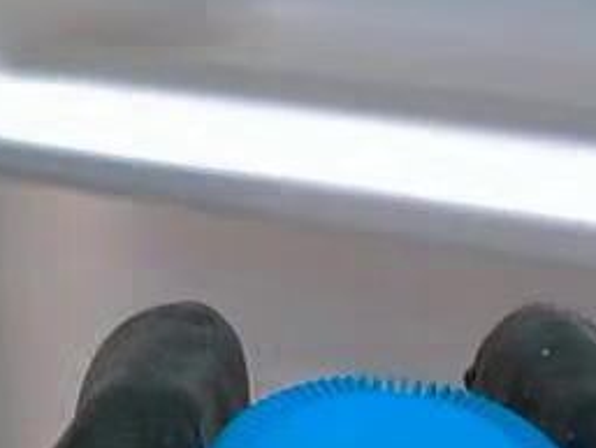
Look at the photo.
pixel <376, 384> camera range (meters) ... 0.08
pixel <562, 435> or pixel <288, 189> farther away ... pixel <288, 189>
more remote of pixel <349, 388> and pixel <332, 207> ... pixel <332, 207>
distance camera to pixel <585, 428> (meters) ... 0.07
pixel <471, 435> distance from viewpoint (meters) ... 0.07
